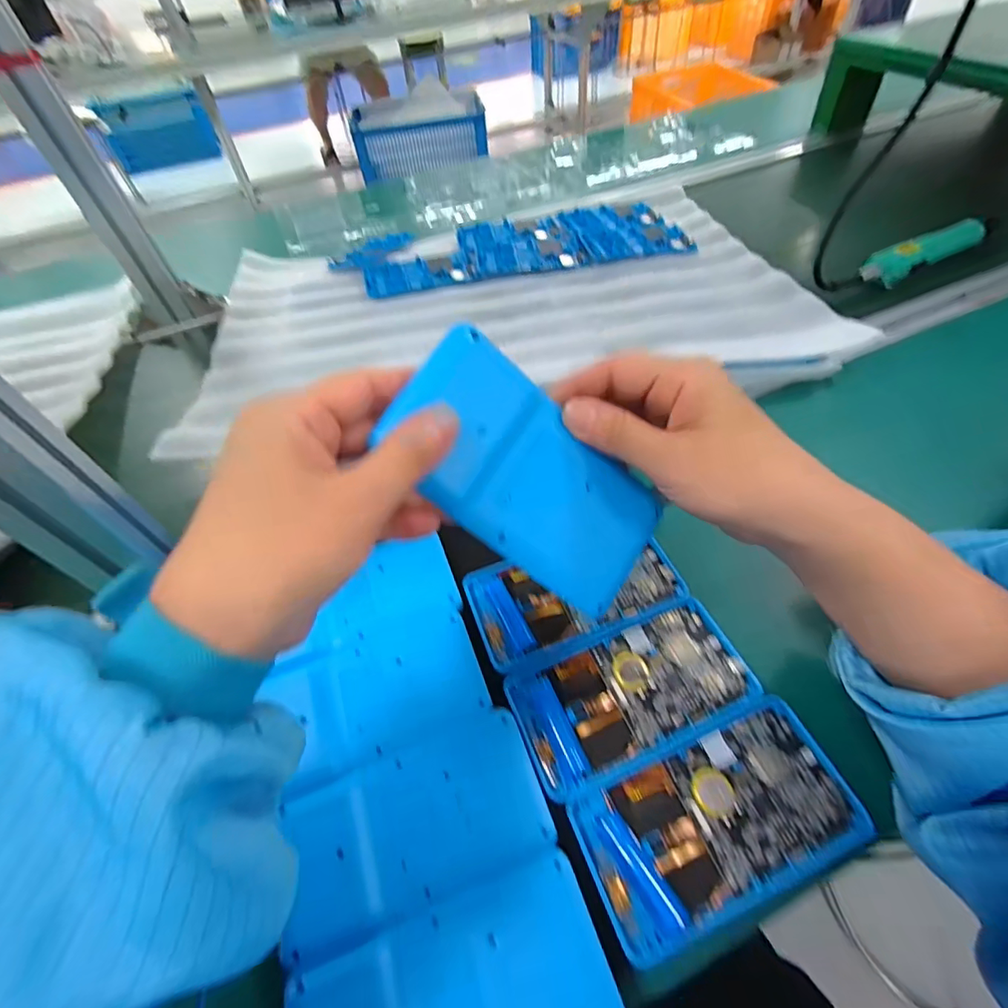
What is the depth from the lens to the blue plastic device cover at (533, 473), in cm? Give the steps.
Edge pixels: (411, 377), (628, 577)
Physical span parallel to the image plane ≈ 13.1 cm
Apparent span = sqrt((628 - 411)^2 + (577 - 377)^2) = 295 px
Focal length ≈ 490 px
Distance = focal length * physical span / apparent span = 490 * 13.1 / 295 = 21.8 cm
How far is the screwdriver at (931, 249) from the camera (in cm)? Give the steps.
Edge pixels: (862, 281), (983, 221)
Physical span parallel to the image plane ≈ 16.1 cm
Apparent span = sqrt((983 - 862)^2 + (281 - 221)^2) = 135 px
Distance = focal length * physical span / apparent span = 490 * 16.1 / 135 = 58.4 cm
